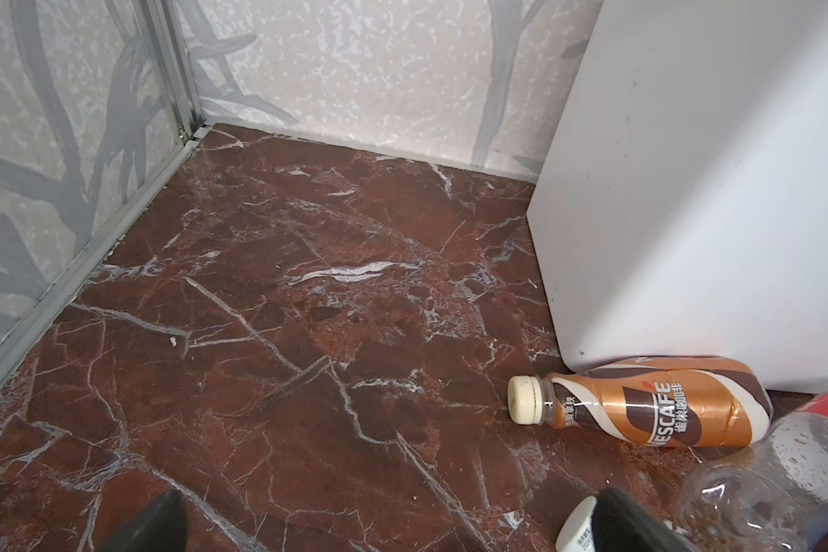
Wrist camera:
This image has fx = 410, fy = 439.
Question: If the hand keeps moving straight where it points, how far until the fingertips are level with the brown bottle at pixel x=663, y=400? Use a full sentence.
Answer: Moving straight along its axis, the tool tip reaches the level of the brown bottle at pixel x=663, y=400 after 14.9 centimetres.

Question: The brown bottle at pixel x=663, y=400 left of the gripper? Write 1 for yes and 0 for no.
Answer: 0

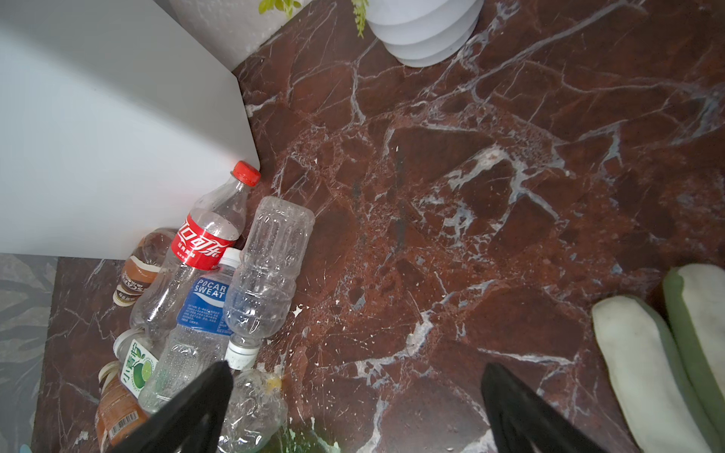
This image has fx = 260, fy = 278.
Question: If the hand keeps moving straight where it points, how far until the fingertips are level with the green-and-white lime label? Use a full sentence.
Answer: Moving straight along its axis, the tool tip reaches the level of the green-and-white lime label after 15.9 centimetres.

Question: The brown bottle at pixel x=142, y=266 left of the gripper? Write 1 for yes and 0 for no.
Answer: 1

